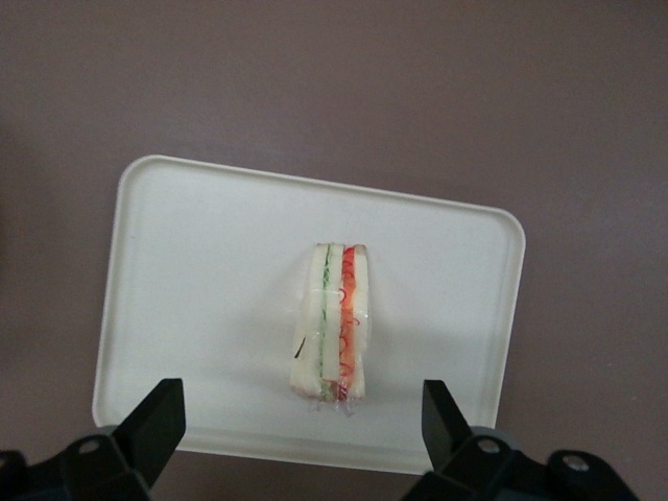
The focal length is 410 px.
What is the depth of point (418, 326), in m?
0.39
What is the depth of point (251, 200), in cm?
37.2
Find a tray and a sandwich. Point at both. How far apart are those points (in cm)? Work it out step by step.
Tray: pixel (189, 271), depth ≈ 37.2 cm
Sandwich: pixel (332, 325), depth ≈ 32.3 cm
Difference in the image plane ≈ 13.8 cm
Depth difference = 37.2 - 32.3 = 4.9 cm
Straight-line distance = √(difference in the image plane² + depth difference²) = √(13.8² + 4.9²) = 14.6 cm
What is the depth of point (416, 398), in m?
0.39
